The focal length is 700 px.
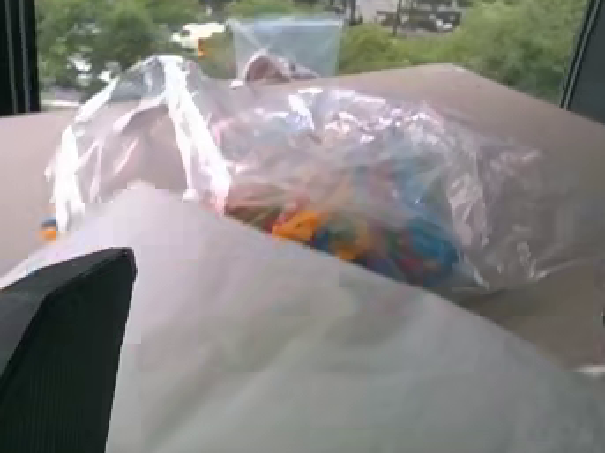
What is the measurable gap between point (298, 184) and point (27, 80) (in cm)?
45.6

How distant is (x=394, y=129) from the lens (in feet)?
1.44

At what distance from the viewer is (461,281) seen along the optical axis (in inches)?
13.39

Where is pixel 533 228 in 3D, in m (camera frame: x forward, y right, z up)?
(0.401, 0.133, -0.001)

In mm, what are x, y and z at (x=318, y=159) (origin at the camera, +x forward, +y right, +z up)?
(389, 9, 37)

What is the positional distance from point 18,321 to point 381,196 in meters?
0.30

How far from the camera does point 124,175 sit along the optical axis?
1.057 ft

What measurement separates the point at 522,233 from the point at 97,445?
34.2 centimetres

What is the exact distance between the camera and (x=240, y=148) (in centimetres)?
37.9

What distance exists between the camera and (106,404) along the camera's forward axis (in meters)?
0.09

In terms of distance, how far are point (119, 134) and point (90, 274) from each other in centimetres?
27.0

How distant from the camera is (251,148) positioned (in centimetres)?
38.3

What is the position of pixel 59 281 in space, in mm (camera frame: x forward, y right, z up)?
(80, -28, -6)

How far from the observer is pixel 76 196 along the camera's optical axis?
12.22 inches

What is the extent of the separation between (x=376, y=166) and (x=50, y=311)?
33.0 centimetres

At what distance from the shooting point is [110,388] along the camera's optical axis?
0.09 metres

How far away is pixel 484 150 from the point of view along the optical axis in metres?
0.44
